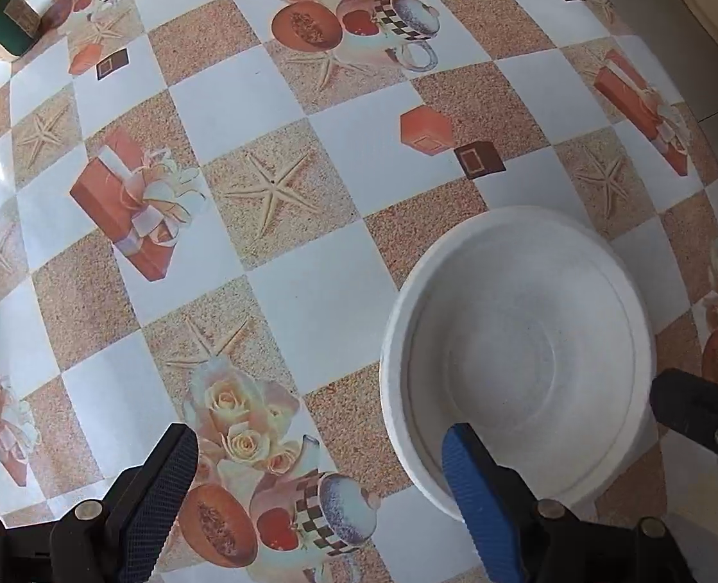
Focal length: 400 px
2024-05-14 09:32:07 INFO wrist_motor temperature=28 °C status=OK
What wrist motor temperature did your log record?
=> 28 °C
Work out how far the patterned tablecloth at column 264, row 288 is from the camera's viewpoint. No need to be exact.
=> 0.18m
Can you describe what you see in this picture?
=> An empty white bowl sits on a checkered table covering printed with starfish, roses, gift boxes and teapots, with black and blue gripper fingers along the bottom edge.
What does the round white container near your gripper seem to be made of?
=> Molded paper pulp, it seems
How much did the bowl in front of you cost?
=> I can't tell the bowl's price from a photo.
